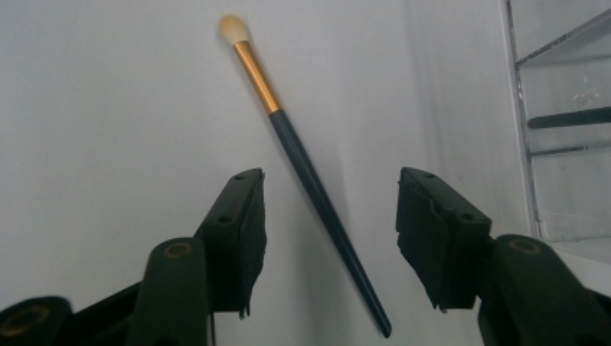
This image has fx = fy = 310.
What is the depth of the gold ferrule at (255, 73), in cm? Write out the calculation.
True span ~ 3.4 cm
Edges: (240, 42), (274, 112)
Apparent span = sqrt((274 - 240)**2 + (112 - 42)**2) = 78 px
Distance = focal length * true span / apparent span = 310 * 3.4 / 78 = 13.5 cm
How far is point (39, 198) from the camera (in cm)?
14.3
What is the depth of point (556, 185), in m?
0.14
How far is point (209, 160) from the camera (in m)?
0.14
